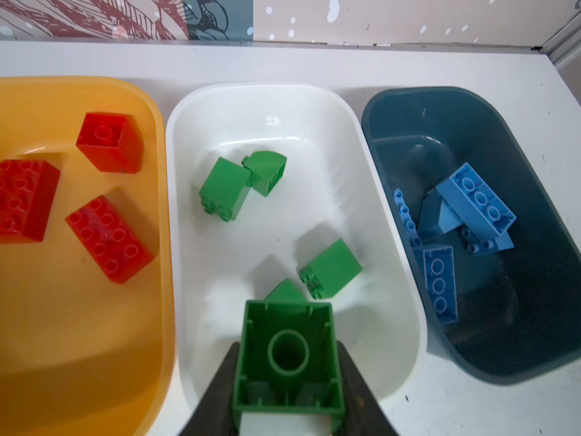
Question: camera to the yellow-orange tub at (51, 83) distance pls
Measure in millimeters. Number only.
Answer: 181

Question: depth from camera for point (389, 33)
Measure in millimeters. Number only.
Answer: 387

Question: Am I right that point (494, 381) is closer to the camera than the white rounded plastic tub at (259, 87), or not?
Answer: Yes

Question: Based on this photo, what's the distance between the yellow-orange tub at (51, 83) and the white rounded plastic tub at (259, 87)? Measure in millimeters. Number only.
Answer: 159

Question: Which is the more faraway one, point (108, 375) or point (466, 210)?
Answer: point (466, 210)

